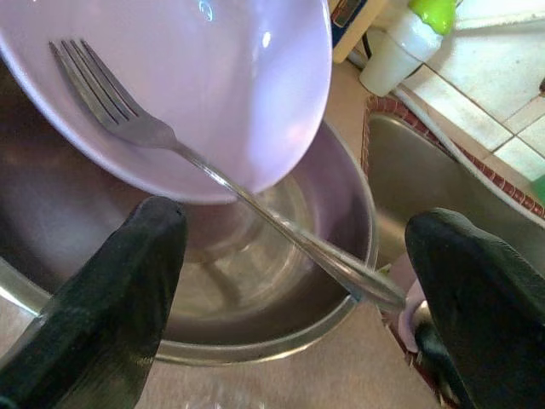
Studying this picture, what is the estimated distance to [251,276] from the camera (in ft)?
0.537

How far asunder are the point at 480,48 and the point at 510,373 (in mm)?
478

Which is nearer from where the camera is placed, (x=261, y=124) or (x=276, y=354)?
(x=276, y=354)

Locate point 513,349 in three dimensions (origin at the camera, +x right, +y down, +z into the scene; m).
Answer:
(0.042, 0.025, 0.060)

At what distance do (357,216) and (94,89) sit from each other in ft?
0.442

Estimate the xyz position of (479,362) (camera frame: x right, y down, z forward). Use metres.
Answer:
(0.041, 0.031, 0.069)

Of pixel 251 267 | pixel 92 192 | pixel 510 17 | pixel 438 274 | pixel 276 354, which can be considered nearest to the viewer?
pixel 438 274

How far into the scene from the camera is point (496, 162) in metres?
0.497

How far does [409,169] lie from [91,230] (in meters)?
0.397

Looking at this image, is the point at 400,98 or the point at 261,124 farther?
the point at 400,98

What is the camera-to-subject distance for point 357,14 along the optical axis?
28.1 centimetres

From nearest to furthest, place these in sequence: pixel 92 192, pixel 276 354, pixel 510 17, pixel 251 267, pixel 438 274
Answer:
pixel 438 274
pixel 276 354
pixel 92 192
pixel 251 267
pixel 510 17

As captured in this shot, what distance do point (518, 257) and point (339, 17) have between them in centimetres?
27.3

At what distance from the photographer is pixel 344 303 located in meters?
0.142

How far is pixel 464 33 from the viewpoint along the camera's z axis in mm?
416

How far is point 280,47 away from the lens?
0.188m

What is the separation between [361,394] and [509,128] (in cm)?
48.4

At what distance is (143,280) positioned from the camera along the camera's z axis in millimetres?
68

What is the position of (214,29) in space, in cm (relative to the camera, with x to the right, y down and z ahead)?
(-3.2, -9.3, 18.1)

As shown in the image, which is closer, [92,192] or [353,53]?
[92,192]

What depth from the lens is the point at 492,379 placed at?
0.065m

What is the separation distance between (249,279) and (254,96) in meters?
0.098

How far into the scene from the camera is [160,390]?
0.116 metres
